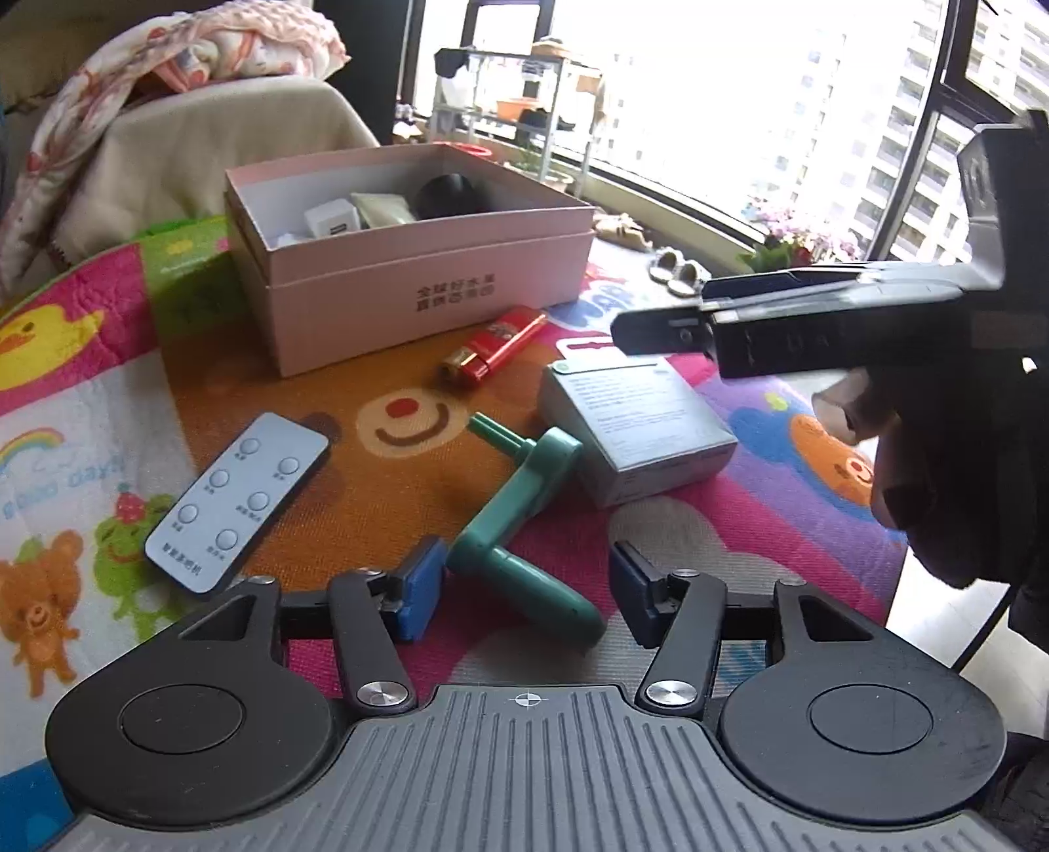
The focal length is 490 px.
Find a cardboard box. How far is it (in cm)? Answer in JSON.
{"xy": [650, 436], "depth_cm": 19.5}
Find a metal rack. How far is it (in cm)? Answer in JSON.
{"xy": [478, 60], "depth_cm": 205.1}
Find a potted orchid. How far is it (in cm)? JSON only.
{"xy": [799, 240], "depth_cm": 135.0}
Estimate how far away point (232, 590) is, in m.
0.08
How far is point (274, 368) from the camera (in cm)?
22.4
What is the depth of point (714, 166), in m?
1.95
